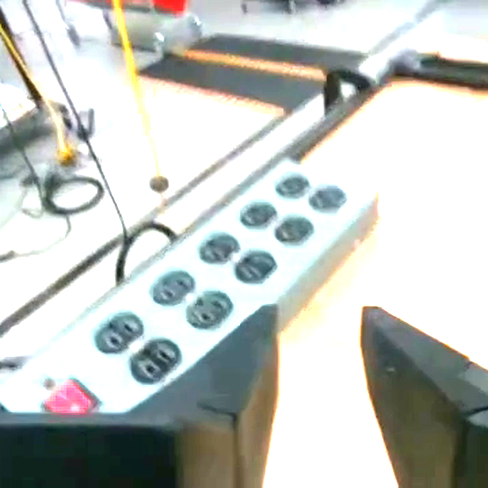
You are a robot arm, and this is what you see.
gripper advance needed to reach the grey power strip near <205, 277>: 21.4 cm
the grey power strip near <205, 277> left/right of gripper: Left
